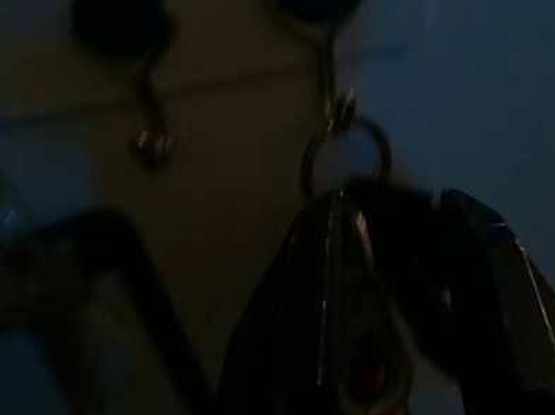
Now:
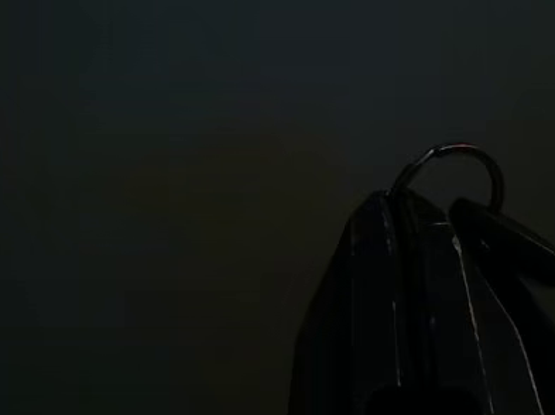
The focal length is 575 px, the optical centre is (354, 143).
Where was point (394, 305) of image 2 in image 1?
on the gripper
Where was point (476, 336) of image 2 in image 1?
on the gripper
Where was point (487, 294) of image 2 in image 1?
on the gripper
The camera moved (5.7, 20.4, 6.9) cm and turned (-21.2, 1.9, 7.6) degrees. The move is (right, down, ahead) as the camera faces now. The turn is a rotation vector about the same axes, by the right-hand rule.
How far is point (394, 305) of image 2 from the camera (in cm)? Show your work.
In image 1: it moves with the camera, so can't triangulate
Depth ≈ 7.7 cm
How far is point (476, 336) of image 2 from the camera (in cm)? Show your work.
In image 1: it moves with the camera, so can't triangulate
Depth ≈ 7.0 cm
